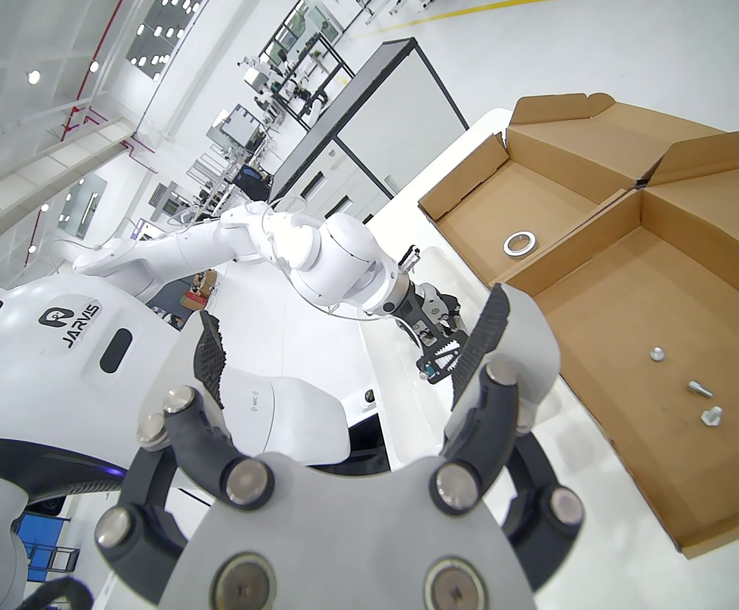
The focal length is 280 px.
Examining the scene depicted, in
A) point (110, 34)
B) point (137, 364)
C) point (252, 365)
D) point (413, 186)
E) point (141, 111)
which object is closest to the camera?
point (137, 364)

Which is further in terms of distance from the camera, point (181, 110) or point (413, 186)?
point (181, 110)

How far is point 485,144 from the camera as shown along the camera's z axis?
22.21 inches

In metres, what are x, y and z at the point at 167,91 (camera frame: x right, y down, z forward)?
(-3.185, -3.590, 4.681)

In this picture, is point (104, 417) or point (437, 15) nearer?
point (104, 417)

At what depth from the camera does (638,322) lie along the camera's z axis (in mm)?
299

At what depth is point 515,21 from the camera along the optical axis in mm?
2156

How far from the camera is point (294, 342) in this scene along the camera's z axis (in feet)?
8.32

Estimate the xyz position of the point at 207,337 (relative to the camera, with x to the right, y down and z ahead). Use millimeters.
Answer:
(-54, 16, 105)

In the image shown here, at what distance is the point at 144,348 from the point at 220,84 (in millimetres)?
6014

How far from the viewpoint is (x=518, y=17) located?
2.13 m

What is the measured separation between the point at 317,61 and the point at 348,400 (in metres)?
4.28

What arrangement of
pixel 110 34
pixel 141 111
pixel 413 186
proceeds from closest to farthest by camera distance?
pixel 413 186 → pixel 110 34 → pixel 141 111

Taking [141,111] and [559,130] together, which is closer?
[559,130]

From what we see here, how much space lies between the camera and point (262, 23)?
422.0 centimetres

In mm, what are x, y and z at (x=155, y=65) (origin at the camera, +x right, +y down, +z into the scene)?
(-3357, -4021, 4569)

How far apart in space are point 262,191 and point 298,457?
368.7cm

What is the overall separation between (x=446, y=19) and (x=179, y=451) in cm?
504.9

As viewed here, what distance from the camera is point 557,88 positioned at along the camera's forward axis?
1.51 metres

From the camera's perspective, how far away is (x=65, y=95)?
13.865 feet

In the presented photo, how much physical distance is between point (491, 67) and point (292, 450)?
118.21 inches

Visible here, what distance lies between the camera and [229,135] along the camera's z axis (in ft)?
15.89

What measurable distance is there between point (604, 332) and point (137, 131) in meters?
7.09
